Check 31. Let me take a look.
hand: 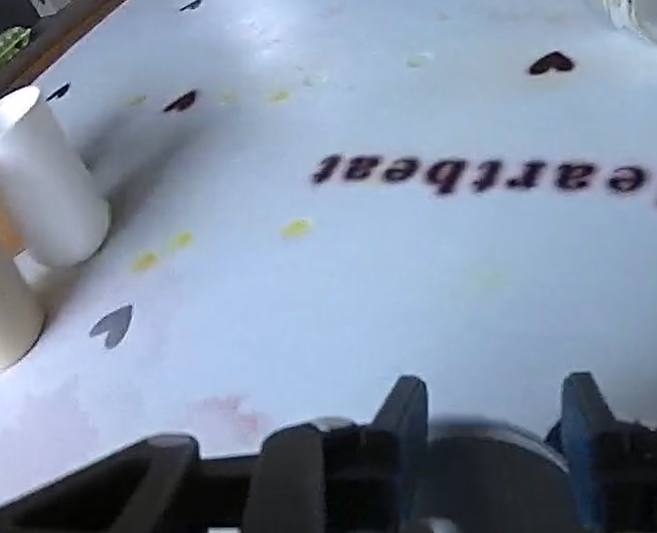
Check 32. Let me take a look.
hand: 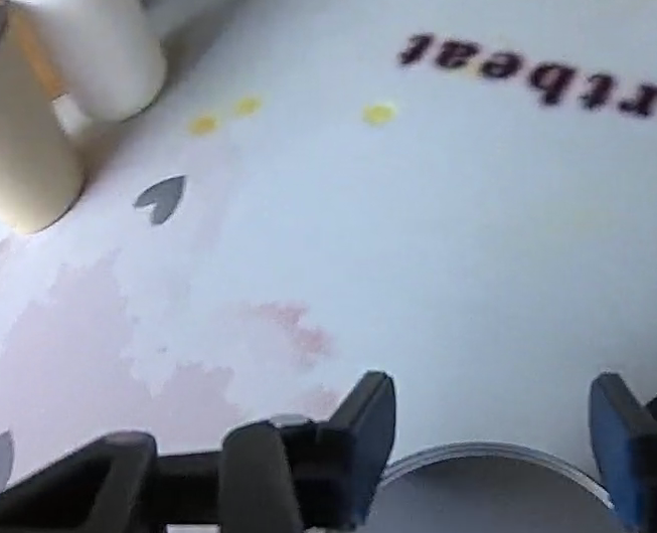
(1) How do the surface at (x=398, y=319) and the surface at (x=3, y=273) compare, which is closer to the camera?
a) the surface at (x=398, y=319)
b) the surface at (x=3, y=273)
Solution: a
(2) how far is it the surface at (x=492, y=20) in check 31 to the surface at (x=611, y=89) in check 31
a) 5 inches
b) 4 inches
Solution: a
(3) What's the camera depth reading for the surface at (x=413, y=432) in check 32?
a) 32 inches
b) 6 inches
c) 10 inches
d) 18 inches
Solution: c
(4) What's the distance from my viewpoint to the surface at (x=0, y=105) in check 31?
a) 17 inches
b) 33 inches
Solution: a
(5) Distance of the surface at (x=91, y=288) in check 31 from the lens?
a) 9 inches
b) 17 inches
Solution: b
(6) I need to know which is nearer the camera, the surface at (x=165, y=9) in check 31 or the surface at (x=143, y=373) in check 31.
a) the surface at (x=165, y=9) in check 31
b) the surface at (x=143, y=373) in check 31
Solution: b
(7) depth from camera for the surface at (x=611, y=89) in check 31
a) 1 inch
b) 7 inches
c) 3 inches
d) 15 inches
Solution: d
